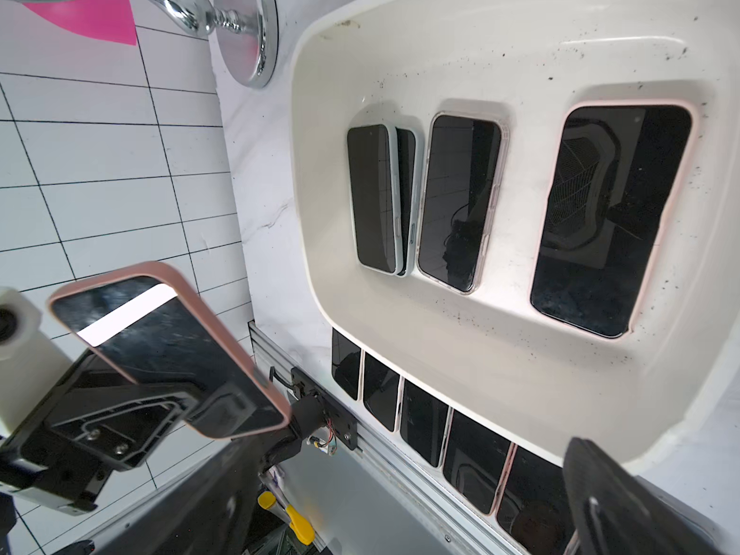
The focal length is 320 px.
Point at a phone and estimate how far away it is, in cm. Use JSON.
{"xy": [137, 315], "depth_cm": 15.6}
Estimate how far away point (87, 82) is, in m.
0.49
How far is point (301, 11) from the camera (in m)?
0.39
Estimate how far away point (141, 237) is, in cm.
58.6
